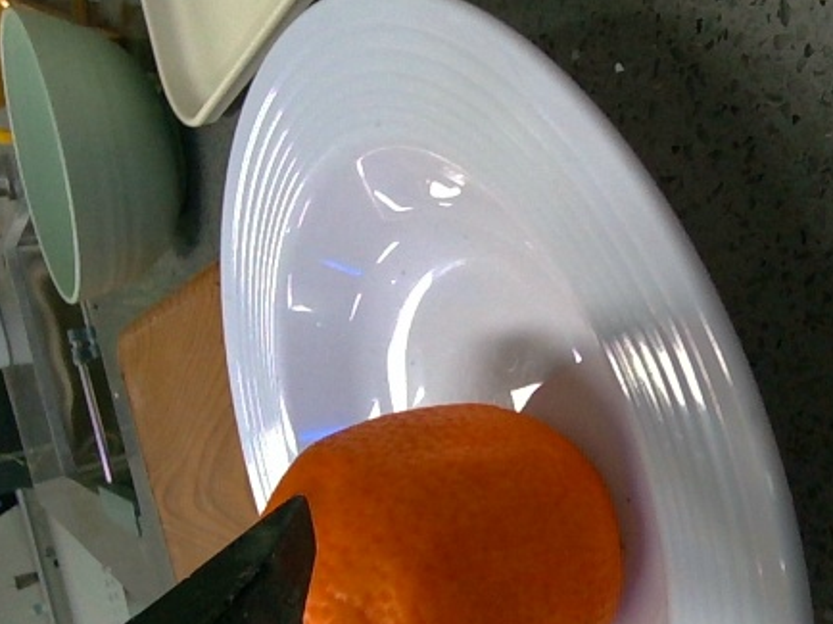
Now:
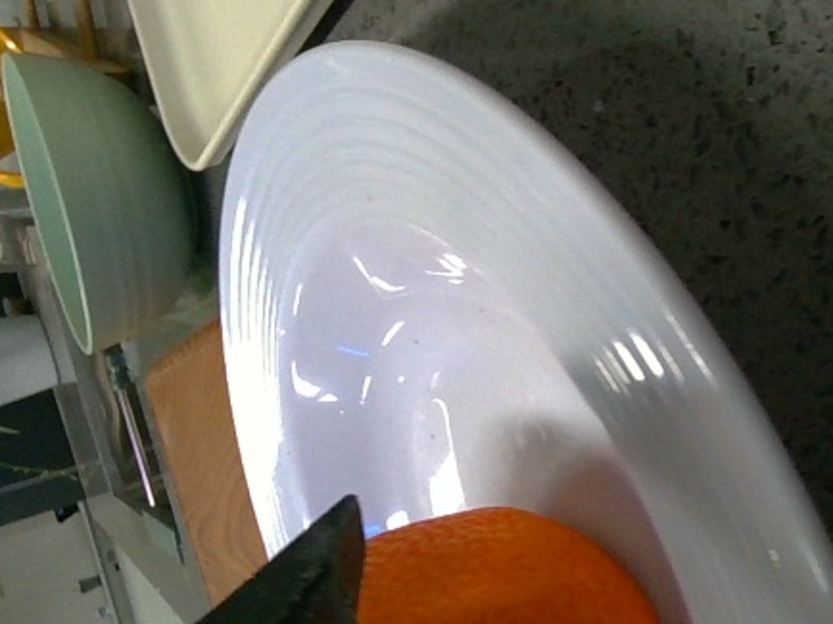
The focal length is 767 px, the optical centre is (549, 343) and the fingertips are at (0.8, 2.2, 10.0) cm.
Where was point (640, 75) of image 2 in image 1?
[611, 28]
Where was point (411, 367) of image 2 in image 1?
[403, 284]
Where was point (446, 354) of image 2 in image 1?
[437, 270]
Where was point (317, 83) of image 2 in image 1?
[340, 20]
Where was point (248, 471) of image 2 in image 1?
[235, 389]
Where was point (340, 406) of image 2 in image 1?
[330, 320]
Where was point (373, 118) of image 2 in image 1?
[390, 48]
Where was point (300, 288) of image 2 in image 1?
[304, 210]
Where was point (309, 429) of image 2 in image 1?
[299, 339]
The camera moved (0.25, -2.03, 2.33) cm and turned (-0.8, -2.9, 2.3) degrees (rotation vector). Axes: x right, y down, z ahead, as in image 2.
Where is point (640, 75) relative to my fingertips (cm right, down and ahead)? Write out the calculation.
In image 1: (611, 28)
Lens distortion: small
With the camera's turn undone = (611, 28) rotated by (0.8, 2.9, -2.3) degrees = (638, 11)
Disparity in y = 11 - 75 = -64 px
Pixels from centre = 11 - 343 = -332 px
Depth = (focal length · move down - pixels from centre · move ahead) / disparity = (767 · (-2.03) - (-332) · 2.33) / (-64) = (-1557.01 - (-773.56)) / (-64) = -783.45 / (-64) = 12.2 cm
Right of the camera = (x - centre x) · depth / focal length = (640 - 549) · 12.2 / 767 = 1.4 cm
Down from the camera = (y - centre y) · depth / focal length = (75 - 343) · 12.2 / 767 = -4.3 cm
From the fingertips = (right, down, depth) - fingertips = (1.4, -4.3, 12.2) - (0.8, 2.2, 10.0) = (0.6, -6.5, 2.2) cm
Would closing now pinch that exact spot? no
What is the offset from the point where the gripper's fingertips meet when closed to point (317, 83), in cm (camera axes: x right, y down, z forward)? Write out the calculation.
In image 1: (340, 20)
Lens distortion: small
With the camera's turn undone = (340, 20) rotated by (0.8, 2.9, -2.3) degrees = (367, 19)
Disparity in y = 19 - 83 = -64 px
Pixels from centre = 19 - 343 = -324 px
Depth = (focal length · move down - pixels from centre · move ahead) / disparity = (767 · (-2.03) - (-324) · 2.33) / (-64) = (-1557.01 - (-754.92)) / (-64) = -802.09 / (-64) = 12.5 cm
Right of the camera = (x - centre x) · depth / focal length = (317 - 549) · 12.5 / 767 = -3.8 cm
Down from the camera = (y - centre y) · depth / focal length = (83 - 343) · 12.5 / 767 = -4.2 cm
From the fingertips = (right, down, depth) - fingertips = (-3.8, -4.2, 12.5) - (0.8, 2.2, 10.0) = (-4.6, -6.4, 2.5) cm
Would closing now pinch that exact spot? no
